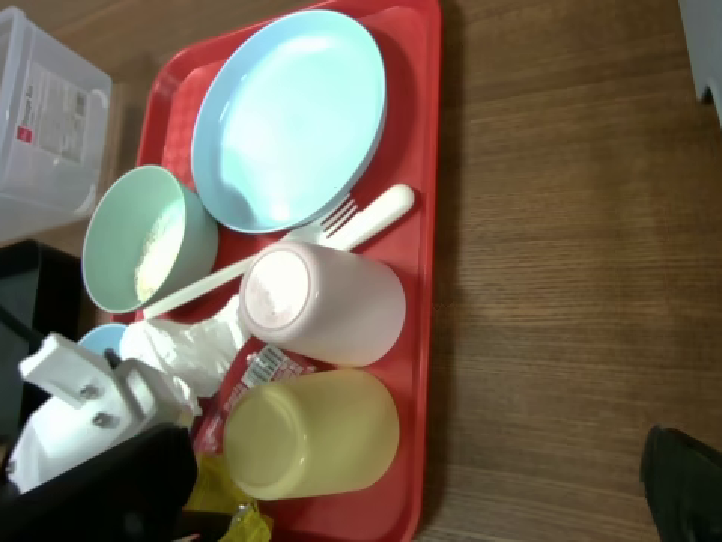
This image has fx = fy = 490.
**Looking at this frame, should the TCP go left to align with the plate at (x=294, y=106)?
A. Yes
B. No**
A

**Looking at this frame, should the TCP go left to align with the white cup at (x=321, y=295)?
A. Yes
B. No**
A

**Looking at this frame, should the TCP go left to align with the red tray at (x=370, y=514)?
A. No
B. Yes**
B

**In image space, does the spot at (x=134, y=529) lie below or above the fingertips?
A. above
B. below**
B

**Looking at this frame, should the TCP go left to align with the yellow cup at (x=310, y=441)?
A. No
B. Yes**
B

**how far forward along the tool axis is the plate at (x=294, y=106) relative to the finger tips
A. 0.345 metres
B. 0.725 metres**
A

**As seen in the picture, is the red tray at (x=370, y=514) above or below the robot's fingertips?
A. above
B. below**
B

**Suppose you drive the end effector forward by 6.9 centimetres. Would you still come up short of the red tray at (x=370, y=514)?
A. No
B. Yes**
B

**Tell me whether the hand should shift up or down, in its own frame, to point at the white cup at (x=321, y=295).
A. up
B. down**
B

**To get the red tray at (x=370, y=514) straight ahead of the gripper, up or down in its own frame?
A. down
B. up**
A

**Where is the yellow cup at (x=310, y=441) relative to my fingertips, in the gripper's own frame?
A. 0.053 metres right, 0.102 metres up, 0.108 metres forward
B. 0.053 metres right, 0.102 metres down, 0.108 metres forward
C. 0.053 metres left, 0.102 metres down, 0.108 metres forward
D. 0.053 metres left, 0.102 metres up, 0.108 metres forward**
C

